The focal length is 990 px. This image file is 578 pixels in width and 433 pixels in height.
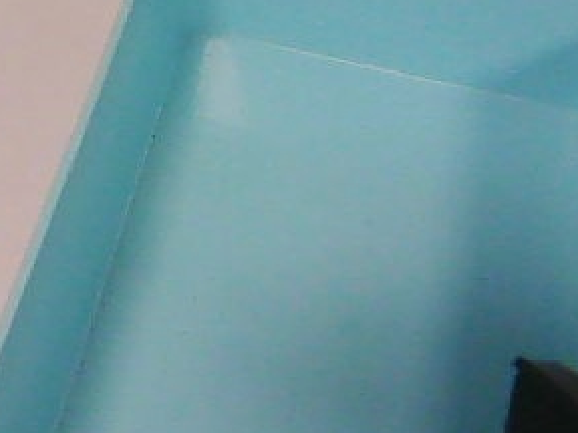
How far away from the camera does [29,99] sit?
0.476 metres

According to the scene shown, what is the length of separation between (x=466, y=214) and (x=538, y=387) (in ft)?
1.201

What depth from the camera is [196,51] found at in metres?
0.496

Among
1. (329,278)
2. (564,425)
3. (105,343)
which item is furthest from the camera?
(329,278)

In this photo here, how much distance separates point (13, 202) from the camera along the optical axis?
445 millimetres

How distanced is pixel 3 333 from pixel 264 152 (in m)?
0.203

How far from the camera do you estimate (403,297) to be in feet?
1.465

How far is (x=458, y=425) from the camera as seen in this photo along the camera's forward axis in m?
0.421

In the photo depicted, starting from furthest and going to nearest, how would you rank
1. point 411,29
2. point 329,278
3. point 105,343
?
1. point 411,29
2. point 329,278
3. point 105,343

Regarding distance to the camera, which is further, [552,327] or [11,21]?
[11,21]

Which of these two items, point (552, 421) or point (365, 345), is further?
point (365, 345)

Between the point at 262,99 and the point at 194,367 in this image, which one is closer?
the point at 194,367

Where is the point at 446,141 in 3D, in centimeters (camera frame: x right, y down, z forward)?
(7.6, -3.6, 49.0)

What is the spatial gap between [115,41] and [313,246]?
139 millimetres

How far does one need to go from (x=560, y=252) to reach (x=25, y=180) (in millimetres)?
249

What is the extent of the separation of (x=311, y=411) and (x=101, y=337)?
93 mm

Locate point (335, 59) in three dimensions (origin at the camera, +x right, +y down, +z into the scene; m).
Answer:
(0.023, -0.080, 0.505)

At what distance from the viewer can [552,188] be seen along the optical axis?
19.12 inches

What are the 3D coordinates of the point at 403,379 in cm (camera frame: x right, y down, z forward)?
(4.8, 6.9, 42.7)

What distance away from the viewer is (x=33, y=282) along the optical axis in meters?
0.315

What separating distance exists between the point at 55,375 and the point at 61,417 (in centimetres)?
2.8

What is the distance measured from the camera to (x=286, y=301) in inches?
17.19

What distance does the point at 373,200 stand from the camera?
469 millimetres
